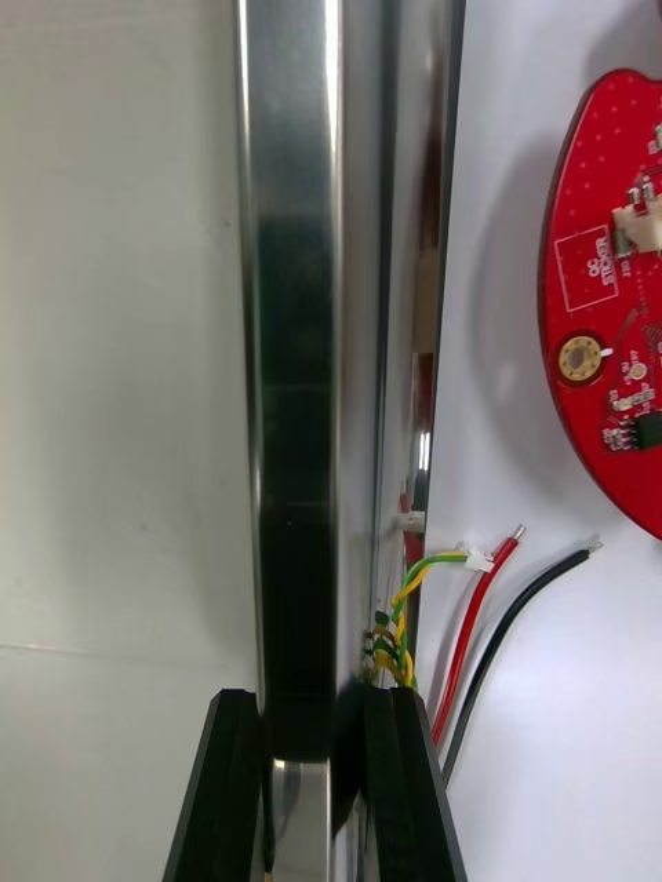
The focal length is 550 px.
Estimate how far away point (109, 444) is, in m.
0.101
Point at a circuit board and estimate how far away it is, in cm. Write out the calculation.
Pixel: (614, 303)
Endpoints: (599, 79), (599, 485)
Apparent span = 485 - 79 = 406 px
Physical span ≈ 5.4 cm
Distance from the camera = focal length × physical span / apparent span = 550 × 5.4 / 406 = 7.3 cm
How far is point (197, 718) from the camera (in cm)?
12.1
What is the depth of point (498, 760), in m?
0.117
